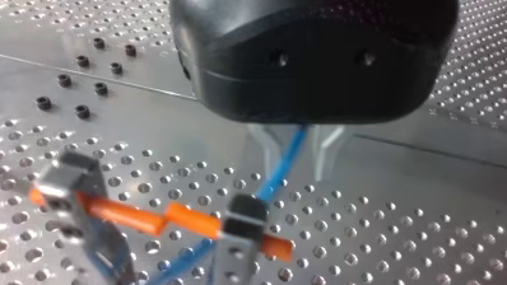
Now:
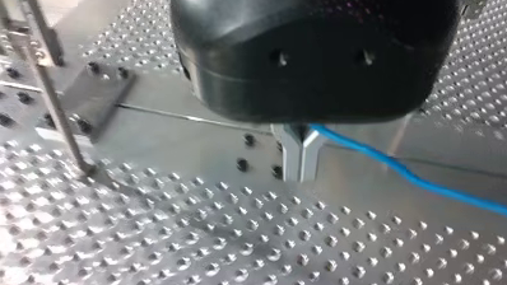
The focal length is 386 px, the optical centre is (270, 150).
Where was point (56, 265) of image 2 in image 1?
out of view
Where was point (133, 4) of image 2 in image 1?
out of view
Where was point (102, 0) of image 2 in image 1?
out of view
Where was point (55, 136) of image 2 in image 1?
out of view
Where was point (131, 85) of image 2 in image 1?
out of view
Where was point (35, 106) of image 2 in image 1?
out of view
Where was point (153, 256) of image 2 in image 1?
out of view
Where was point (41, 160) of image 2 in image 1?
out of view
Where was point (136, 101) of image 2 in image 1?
out of view
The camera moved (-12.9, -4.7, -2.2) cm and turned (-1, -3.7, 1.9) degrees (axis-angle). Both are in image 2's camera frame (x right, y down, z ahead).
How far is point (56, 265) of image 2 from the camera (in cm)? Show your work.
In image 1: out of view, so can't triangulate
Estimated depth ≈ 25.7 cm
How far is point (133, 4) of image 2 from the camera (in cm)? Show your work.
In image 1: out of view, so can't triangulate
Estimated depth ≈ 49.2 cm
